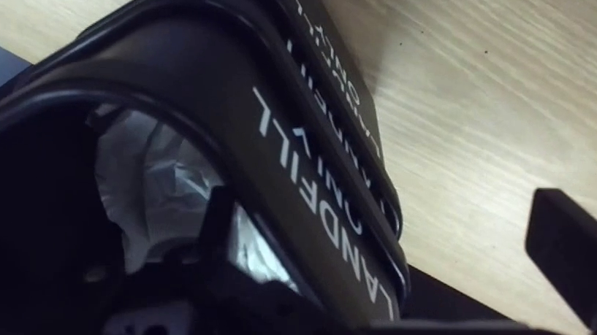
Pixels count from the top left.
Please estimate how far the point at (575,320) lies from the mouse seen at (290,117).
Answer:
I don't see any mouse in this image.
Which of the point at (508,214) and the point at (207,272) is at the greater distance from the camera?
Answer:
the point at (508,214)
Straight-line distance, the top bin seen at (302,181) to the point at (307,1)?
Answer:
about 15.0 centimetres
